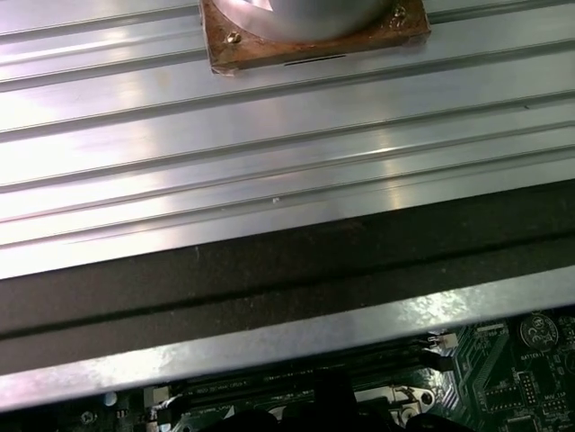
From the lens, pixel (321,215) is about 239 mm away.
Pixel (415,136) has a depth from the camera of 250 mm.
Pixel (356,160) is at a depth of 247 mm.
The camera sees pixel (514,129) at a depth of 251 mm.
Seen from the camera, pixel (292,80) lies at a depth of 255 mm.
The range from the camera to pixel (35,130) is 249 mm.
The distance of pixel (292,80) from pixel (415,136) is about 96 mm.
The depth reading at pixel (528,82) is 258 mm.
